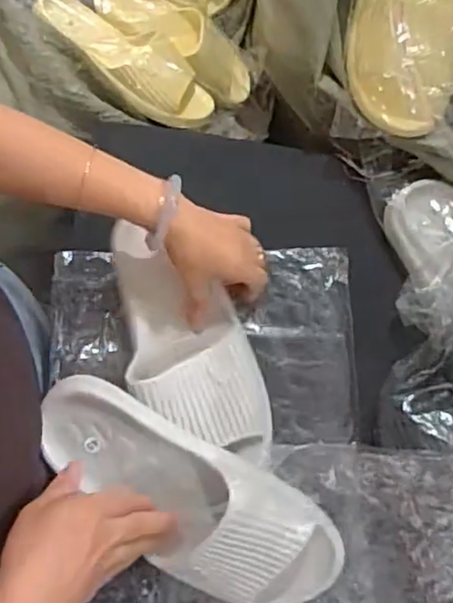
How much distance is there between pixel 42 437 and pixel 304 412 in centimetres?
24.1

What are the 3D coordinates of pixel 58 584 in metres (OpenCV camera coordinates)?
(-0.109, 0.182, 0.435)

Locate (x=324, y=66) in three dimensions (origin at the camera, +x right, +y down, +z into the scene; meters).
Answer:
(0.095, -0.229, 0.595)

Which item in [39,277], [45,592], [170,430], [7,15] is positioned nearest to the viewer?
[45,592]

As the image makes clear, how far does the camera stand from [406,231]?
0.62 meters

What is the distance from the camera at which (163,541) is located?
528 mm

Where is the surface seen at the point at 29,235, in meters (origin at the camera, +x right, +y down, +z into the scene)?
(-0.254, -0.086, 0.807)

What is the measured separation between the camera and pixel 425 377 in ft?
1.93

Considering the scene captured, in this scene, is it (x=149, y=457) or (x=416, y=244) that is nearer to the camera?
(x=149, y=457)

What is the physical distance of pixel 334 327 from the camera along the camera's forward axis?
62.7 centimetres

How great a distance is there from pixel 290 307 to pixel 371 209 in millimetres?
134

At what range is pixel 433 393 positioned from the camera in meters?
0.58

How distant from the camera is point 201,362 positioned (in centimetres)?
56.8

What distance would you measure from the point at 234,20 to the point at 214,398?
590 millimetres

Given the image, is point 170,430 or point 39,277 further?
point 39,277

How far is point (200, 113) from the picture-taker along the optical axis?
0.79 metres

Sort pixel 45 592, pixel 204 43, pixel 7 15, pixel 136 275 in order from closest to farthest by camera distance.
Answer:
pixel 45 592, pixel 136 275, pixel 7 15, pixel 204 43

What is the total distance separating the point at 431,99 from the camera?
0.59 m

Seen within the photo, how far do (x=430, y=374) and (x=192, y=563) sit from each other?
0.854 feet

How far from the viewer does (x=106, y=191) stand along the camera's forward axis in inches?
19.19

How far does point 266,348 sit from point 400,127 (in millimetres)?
255

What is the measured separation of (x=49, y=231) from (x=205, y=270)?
0.34 meters

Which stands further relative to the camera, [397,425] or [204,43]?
[204,43]
